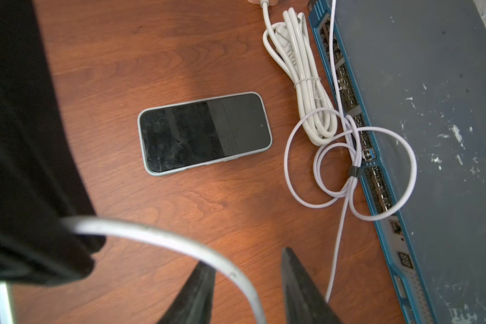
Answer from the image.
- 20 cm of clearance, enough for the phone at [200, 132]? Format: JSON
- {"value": true}
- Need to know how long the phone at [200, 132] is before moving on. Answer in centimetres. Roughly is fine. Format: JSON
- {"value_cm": 15}
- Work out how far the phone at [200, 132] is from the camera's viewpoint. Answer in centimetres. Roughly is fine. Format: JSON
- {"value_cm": 22}
